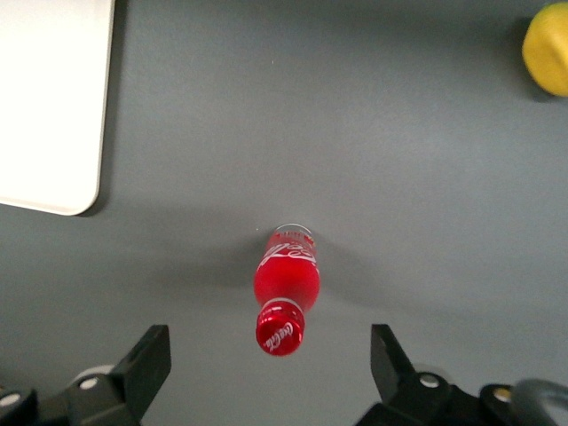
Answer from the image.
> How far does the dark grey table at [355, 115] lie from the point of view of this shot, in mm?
346 mm.
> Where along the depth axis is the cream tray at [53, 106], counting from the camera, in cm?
34.8 cm.
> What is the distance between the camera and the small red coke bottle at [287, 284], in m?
0.228 m.
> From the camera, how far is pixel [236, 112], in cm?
34.7 cm.
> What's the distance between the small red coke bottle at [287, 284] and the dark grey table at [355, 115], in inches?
7.9 in.
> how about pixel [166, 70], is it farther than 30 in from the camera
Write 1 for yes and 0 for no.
0
